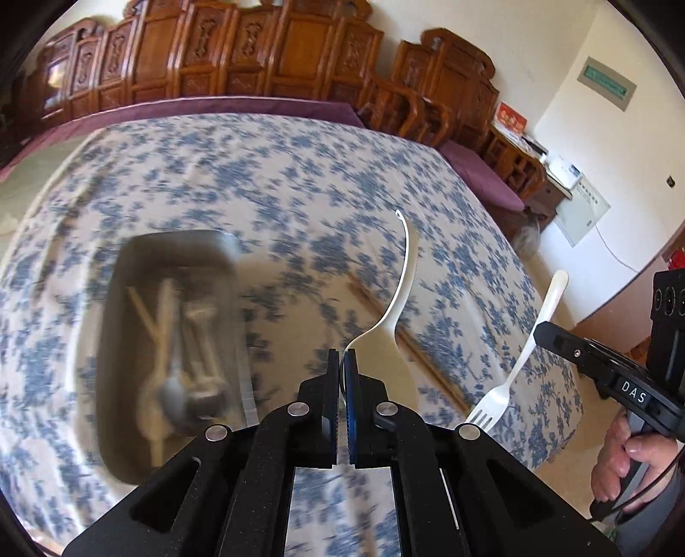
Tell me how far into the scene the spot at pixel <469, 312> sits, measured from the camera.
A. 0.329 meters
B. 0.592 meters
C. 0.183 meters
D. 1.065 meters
A. 0.329 meters
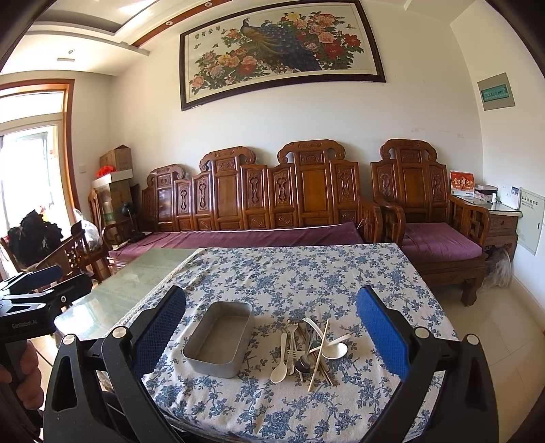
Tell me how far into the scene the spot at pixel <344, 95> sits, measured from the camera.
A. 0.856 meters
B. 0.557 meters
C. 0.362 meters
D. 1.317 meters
D. 1.317 meters
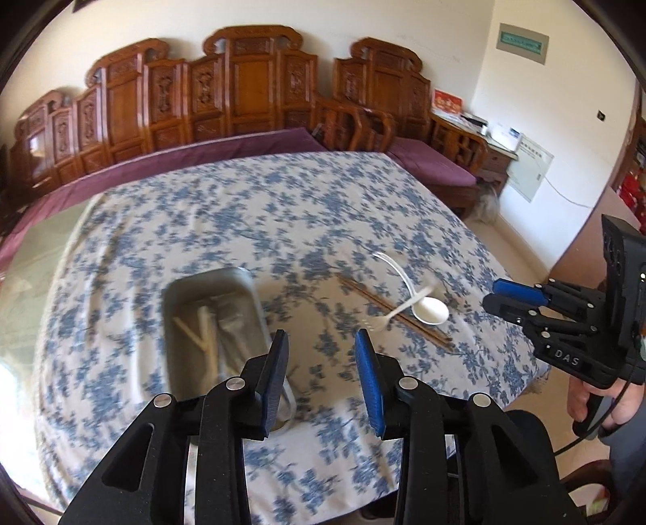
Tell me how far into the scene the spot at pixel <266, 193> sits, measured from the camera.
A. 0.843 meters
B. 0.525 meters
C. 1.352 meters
B. 0.525 meters
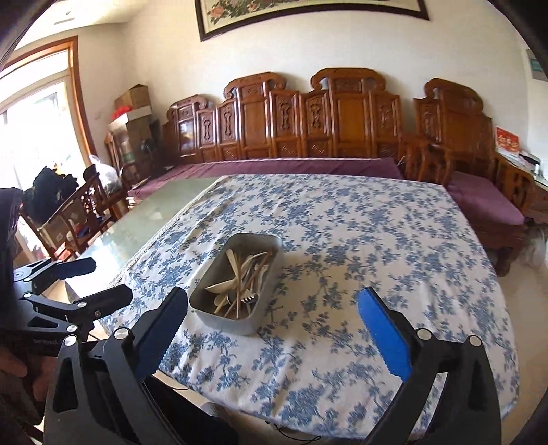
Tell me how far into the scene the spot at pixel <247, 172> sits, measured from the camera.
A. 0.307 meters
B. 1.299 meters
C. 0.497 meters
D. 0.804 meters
B. 1.299 meters
